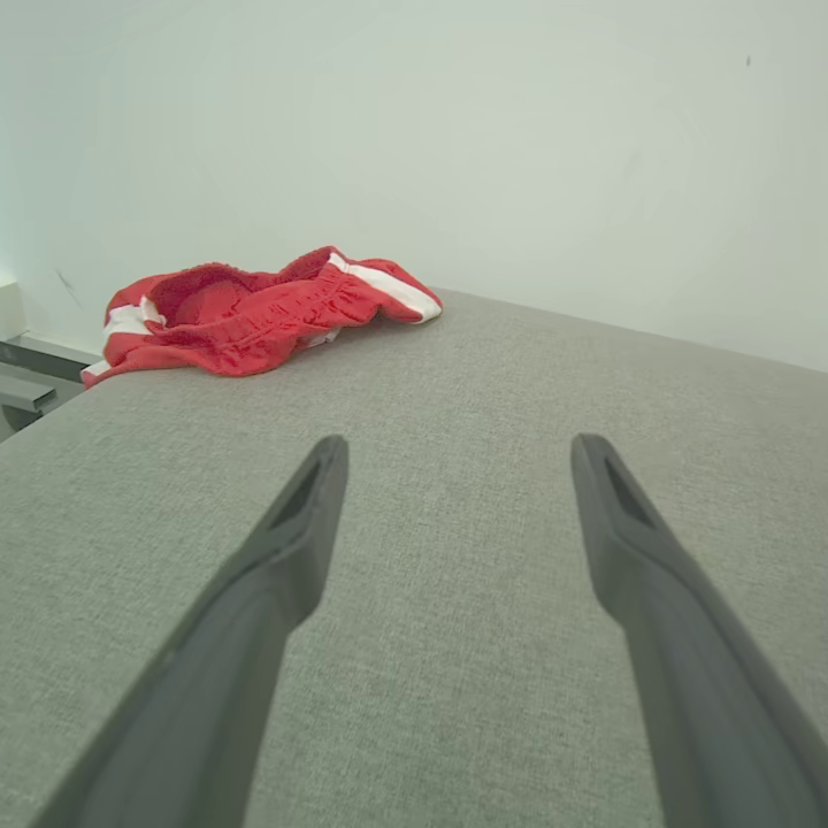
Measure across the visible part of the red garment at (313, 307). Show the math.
Real size ≈ 24.3 cm
Opposite edges: (108, 336), (429, 291)
Size in pixels = √((429 − 108)² + (336 − 291)²) = 324 px
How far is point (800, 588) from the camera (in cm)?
25.3
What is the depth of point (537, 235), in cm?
65.8
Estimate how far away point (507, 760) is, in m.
0.19
